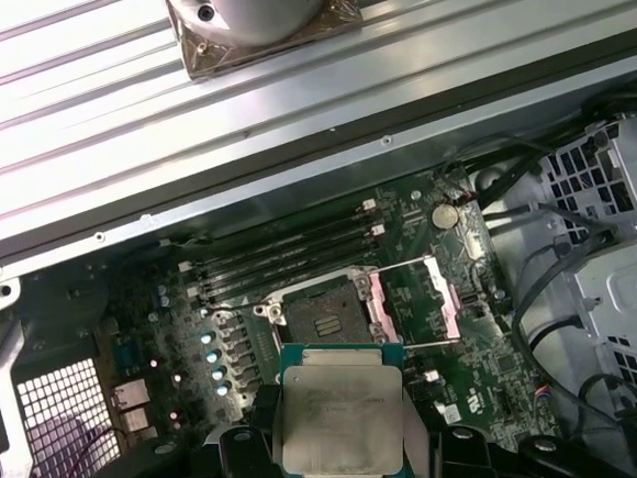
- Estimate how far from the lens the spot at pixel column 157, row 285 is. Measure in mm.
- 343 millimeters
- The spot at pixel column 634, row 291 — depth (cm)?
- 25.7 centimeters
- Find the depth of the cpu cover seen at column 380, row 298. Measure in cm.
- 32.9 centimeters
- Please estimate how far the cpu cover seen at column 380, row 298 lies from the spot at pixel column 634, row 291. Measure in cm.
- 15.9 centimeters
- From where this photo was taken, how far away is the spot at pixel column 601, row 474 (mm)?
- 96 millimeters
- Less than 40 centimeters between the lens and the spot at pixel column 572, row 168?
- yes
